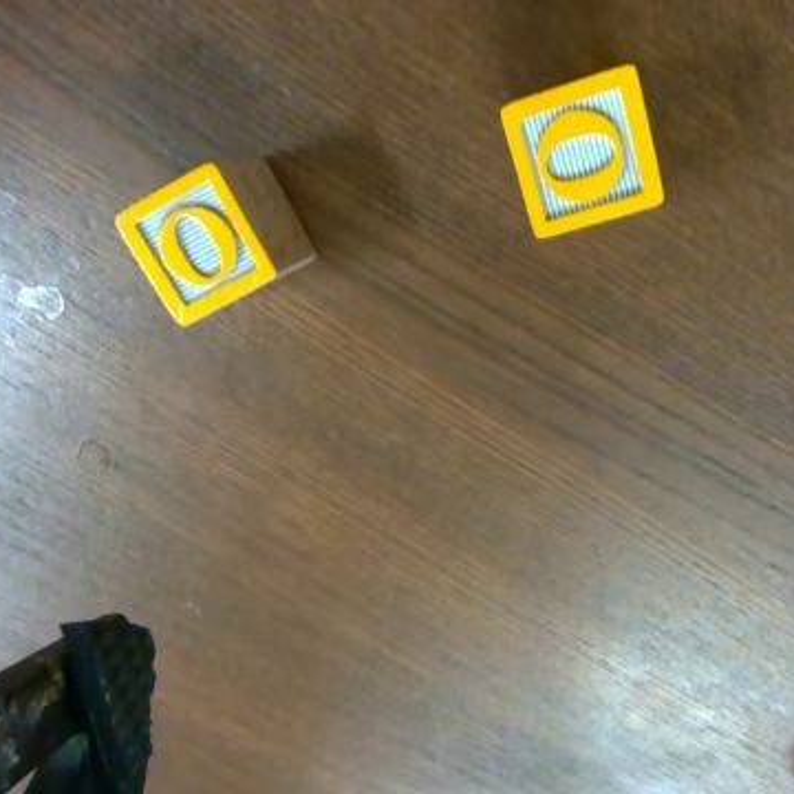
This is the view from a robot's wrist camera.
State the lateral offset of the yellow block at (583, 151) with respect to the gripper tips. A rough figure will do.
18 mm to the right
Estimate how much forward motion is left before the fingertips come level with the yellow block at (583, 151). A rough figure will do.
94 mm
The yellow block at (583, 151): how far above or below the gripper axis, as the wrist camera sees it? A rough figure will do.
52 mm up
